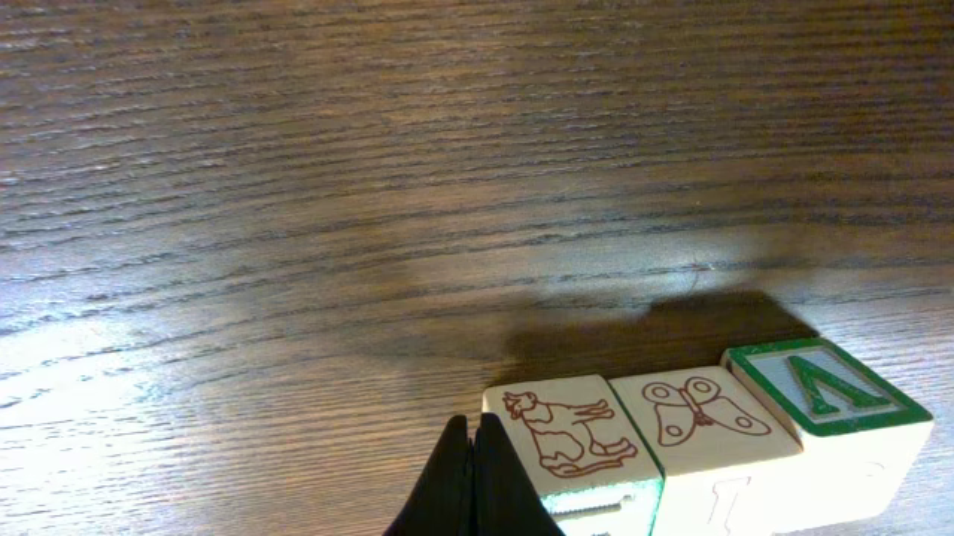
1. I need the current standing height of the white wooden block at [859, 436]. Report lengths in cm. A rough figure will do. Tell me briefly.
It's 3cm tall.
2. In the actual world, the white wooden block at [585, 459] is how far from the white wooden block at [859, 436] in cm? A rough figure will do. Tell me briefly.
About 6cm apart.
